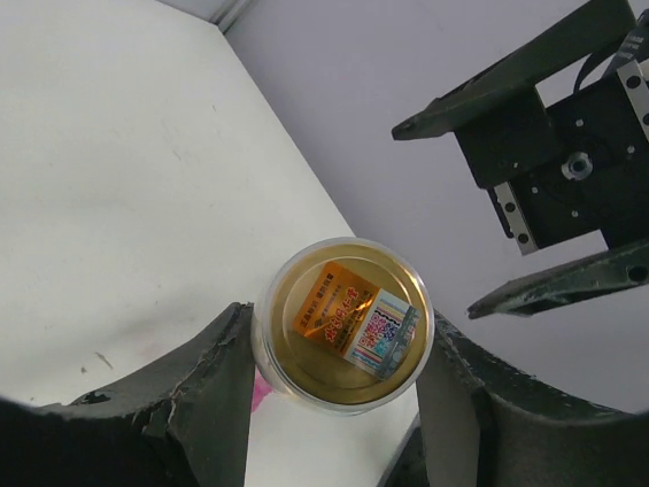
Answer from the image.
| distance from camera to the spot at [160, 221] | 43 cm |
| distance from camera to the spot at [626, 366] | 63 cm |
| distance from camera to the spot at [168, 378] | 8 cm |
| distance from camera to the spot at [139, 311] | 36 cm |
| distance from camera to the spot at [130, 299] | 36 cm |
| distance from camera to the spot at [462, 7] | 66 cm |
